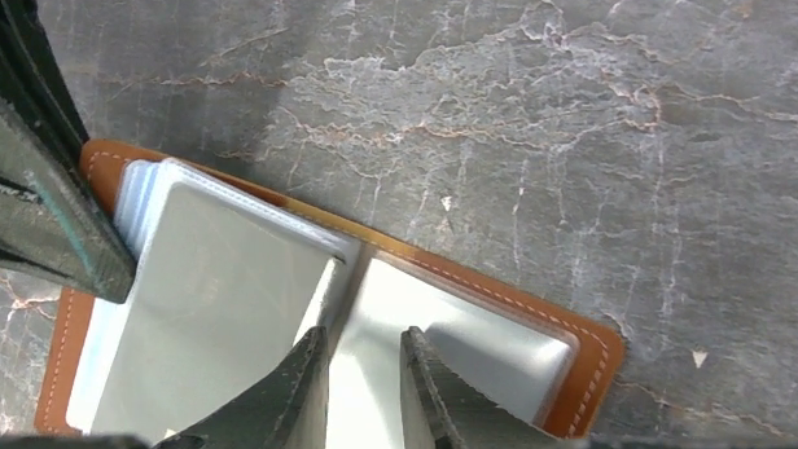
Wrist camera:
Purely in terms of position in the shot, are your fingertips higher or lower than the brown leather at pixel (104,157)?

Lower

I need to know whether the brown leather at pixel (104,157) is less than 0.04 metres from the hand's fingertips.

No

